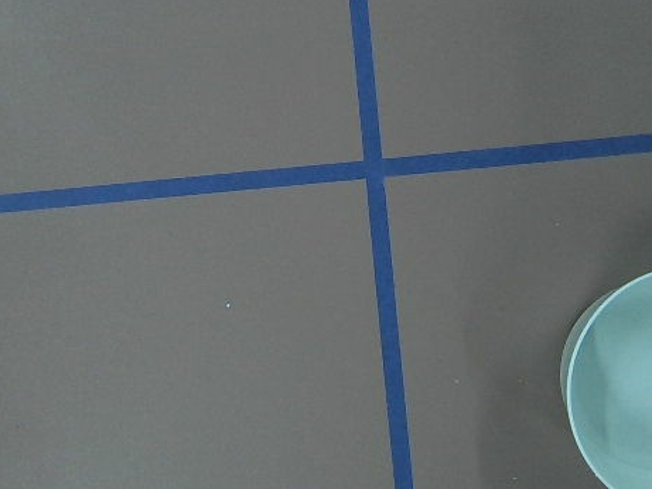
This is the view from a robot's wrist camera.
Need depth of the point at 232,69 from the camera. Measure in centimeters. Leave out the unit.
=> 36
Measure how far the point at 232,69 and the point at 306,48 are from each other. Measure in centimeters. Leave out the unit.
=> 4
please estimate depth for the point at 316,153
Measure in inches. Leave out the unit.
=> 14
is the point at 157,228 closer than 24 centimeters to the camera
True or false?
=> False.
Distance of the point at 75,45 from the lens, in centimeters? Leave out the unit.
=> 36
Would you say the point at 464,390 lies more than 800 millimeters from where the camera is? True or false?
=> False.
